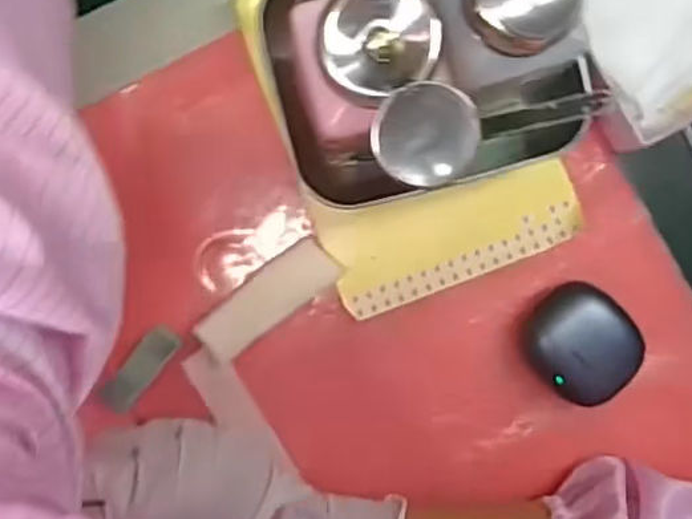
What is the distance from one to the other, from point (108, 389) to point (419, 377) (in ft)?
0.463

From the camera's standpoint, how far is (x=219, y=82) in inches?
14.17

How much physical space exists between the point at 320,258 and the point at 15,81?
0.171 metres

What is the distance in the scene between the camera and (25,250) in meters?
0.213

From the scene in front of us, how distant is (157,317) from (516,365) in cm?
17.2

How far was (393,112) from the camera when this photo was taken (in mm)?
237

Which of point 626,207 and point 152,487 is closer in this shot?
point 152,487

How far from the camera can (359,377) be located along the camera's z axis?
372 mm

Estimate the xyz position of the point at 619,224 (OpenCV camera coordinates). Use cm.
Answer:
(13.9, -1.8, 37.4)

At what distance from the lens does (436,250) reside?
14.59 inches

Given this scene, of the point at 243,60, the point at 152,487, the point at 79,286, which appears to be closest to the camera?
the point at 79,286

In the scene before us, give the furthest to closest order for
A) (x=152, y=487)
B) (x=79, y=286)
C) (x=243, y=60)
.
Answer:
(x=243, y=60), (x=152, y=487), (x=79, y=286)

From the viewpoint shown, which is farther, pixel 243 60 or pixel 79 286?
pixel 243 60

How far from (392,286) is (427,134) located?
5.52 inches

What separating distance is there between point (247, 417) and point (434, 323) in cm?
9.9

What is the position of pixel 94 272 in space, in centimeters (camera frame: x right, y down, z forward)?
(-7.7, 0.3, 24.9)

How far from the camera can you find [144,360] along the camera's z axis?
1.177 feet

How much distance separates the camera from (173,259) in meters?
0.369

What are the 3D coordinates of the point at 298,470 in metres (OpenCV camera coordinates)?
(-0.021, 0.098, 0.370)

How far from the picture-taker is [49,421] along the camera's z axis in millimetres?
222

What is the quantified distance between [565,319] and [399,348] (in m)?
0.081

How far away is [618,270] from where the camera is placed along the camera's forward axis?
37.3 cm
